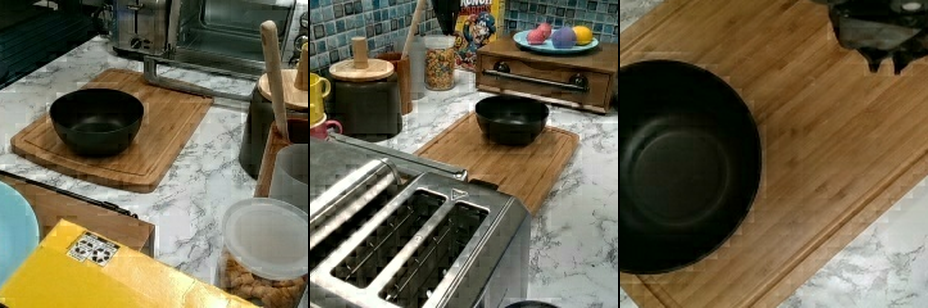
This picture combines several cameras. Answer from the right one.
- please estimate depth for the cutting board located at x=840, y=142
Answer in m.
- ~0.431 m
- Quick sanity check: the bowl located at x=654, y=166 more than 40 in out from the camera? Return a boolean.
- false
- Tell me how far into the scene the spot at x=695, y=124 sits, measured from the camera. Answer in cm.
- ~44.2 cm
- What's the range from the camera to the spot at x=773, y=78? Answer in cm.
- ~44.9 cm
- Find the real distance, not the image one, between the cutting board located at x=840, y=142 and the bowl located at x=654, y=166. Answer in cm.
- ~17.2 cm
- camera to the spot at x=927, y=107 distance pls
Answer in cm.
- ~42.9 cm
